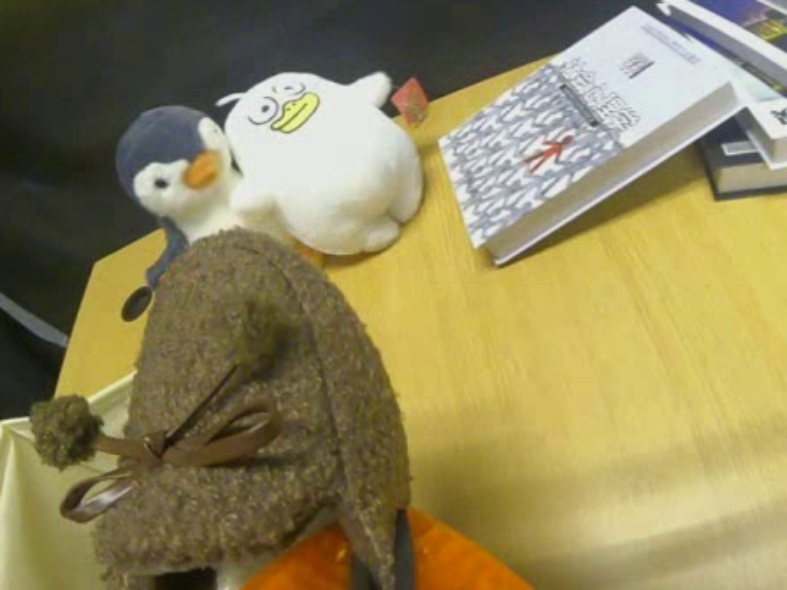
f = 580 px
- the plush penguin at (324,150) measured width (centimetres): 15.5
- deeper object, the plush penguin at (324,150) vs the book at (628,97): plush penguin
